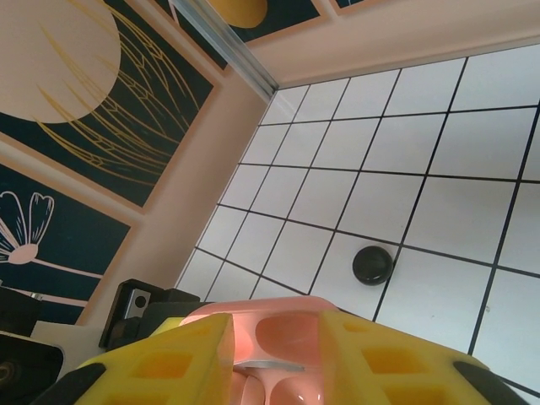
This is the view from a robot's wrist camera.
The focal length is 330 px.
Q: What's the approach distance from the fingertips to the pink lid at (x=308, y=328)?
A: 0.007 metres.
